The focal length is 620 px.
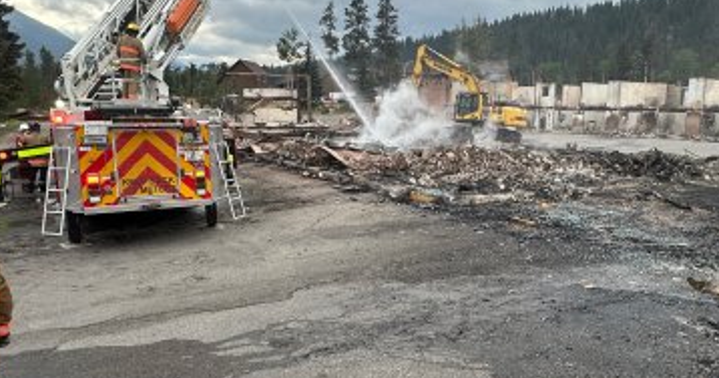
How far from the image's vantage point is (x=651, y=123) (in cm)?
5044

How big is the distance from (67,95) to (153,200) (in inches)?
116

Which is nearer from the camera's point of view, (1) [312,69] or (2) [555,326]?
(2) [555,326]

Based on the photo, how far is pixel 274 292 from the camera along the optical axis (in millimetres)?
6733

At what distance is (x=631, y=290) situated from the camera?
6.31 metres

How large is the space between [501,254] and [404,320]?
9.05ft

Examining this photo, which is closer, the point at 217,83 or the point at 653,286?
the point at 653,286

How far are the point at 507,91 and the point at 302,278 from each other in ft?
218

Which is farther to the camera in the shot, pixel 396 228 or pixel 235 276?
pixel 396 228

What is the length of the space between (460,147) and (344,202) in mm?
9801

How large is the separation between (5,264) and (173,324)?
3.43m

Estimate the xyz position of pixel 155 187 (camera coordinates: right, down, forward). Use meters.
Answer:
(-2.79, 0.00, 9.01)

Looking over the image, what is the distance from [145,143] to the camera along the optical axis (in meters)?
8.90

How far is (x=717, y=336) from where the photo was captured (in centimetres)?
496

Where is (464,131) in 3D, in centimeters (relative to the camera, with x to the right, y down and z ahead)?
(461, -243, 2635)

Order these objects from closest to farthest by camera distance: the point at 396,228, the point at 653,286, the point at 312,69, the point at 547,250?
the point at 653,286, the point at 547,250, the point at 396,228, the point at 312,69

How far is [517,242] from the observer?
8.64 m

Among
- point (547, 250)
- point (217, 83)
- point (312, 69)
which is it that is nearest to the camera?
point (547, 250)

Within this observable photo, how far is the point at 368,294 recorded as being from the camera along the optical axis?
6.53m

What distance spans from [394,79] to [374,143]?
5669 centimetres

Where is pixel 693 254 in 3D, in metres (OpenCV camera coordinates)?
(4.45, 0.87, 7.78)

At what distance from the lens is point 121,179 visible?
8.80 metres

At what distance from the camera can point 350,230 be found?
383 inches
